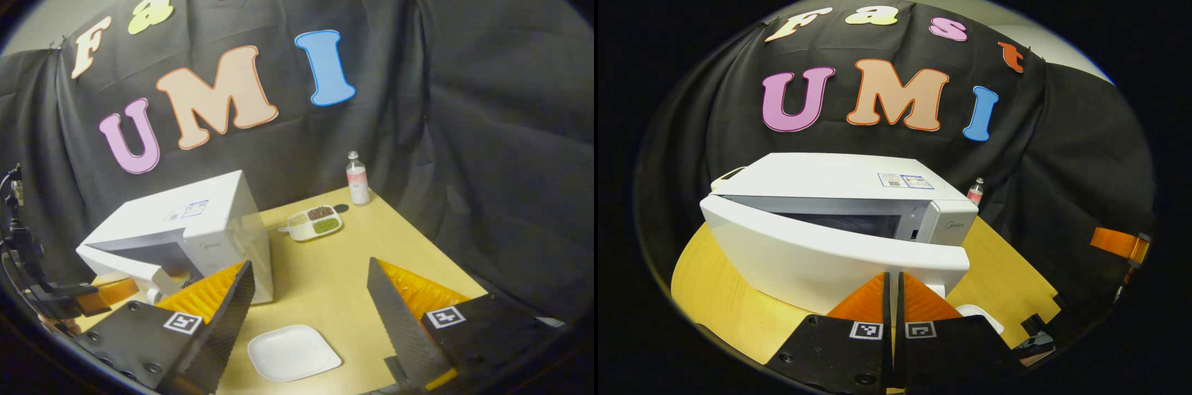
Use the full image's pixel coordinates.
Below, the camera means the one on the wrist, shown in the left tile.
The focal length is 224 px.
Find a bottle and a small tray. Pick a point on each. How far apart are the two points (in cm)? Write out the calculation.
Bottle: pixel (357, 178), depth ≈ 66.1 cm
Small tray: pixel (315, 221), depth ≈ 65.5 cm
Difference across the image ≈ 19.6 cm
Depth difference = 66.1 − 65.5 = 0.6 cm
Total distance = √(difference across the image² + depth difference²) = √(19.6² + 0.6²) = 19.6 cm
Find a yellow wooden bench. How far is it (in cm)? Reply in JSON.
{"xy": [341, 278], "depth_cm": 43.0}
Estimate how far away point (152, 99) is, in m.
0.615
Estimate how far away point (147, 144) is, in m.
0.677
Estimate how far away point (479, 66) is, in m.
0.455
